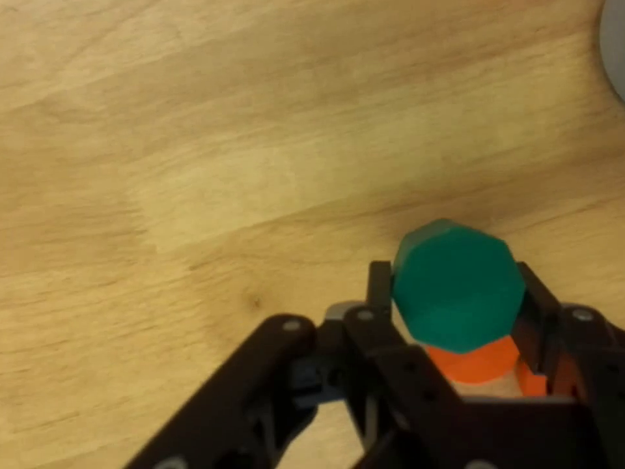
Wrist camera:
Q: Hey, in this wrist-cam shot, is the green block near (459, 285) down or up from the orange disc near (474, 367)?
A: up
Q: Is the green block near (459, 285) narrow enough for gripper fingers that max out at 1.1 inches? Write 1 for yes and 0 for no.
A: 0
